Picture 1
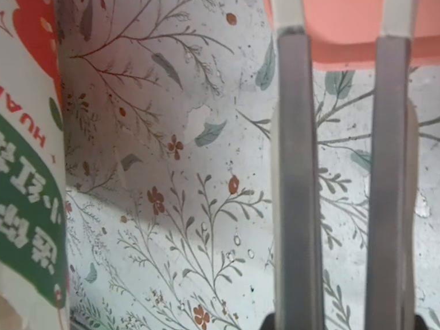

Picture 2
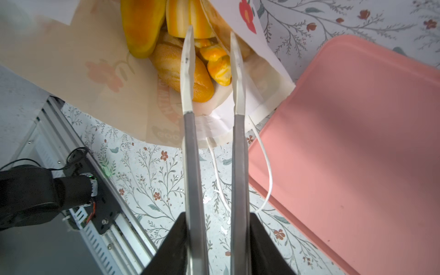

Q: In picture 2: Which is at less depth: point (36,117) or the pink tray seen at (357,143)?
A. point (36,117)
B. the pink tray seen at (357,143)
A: B
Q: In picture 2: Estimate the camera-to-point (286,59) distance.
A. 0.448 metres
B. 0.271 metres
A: B
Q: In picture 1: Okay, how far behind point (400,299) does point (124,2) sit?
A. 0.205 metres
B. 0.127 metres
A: A
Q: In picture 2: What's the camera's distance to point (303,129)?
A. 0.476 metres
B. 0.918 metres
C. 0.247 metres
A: C
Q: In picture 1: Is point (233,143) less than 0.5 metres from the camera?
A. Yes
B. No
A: A
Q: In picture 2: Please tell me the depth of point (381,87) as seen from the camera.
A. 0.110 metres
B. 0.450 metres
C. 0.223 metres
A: C
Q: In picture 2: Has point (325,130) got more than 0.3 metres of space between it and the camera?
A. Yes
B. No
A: B
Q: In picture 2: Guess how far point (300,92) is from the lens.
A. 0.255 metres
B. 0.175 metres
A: A
